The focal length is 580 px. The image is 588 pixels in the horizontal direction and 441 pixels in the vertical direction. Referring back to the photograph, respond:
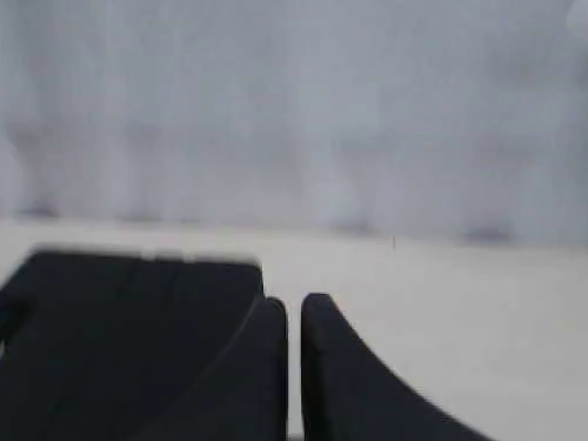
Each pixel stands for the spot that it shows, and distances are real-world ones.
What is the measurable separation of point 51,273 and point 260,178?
0.970 feet

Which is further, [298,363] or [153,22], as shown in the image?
[153,22]

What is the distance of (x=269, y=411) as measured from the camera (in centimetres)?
7.4

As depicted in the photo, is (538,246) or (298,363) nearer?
(298,363)

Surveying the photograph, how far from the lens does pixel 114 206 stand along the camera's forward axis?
2.325 ft

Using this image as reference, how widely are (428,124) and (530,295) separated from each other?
0.21 meters

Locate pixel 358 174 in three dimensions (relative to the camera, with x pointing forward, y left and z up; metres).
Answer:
(0.697, -0.077, 0.055)

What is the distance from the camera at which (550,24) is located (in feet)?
2.05

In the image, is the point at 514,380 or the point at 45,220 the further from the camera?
the point at 45,220

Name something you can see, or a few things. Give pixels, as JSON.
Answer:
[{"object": "case", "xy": [120, 331]}]

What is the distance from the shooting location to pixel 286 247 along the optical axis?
0.66 metres

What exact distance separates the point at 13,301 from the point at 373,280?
0.34 meters

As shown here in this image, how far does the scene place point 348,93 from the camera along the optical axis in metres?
0.65

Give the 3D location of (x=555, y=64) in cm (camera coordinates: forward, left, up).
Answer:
(64.4, -28.5, 17.1)

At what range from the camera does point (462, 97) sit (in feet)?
2.15

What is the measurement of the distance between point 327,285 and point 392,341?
0.10 meters

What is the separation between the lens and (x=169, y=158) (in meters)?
0.68

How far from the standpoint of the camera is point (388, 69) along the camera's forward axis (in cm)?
64.2
